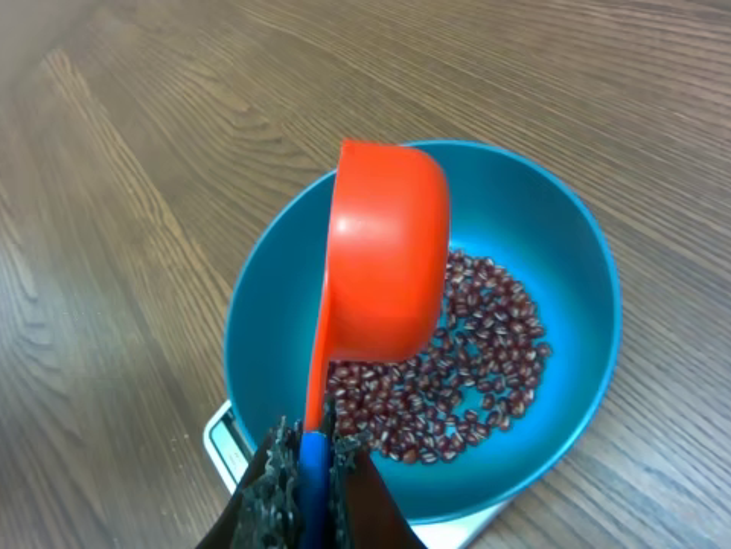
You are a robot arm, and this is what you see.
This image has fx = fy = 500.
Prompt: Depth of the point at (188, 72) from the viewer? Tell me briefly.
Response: Somewhere near 55.4 centimeters.

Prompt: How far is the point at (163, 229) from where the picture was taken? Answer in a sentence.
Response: Its depth is about 44.4 centimeters.

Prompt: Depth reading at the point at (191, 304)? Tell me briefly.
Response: 39.0 centimeters or so.

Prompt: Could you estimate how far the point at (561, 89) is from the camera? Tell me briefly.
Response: 35.8 centimeters or so.

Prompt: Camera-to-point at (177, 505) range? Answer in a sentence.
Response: Its depth is about 31.5 centimeters.

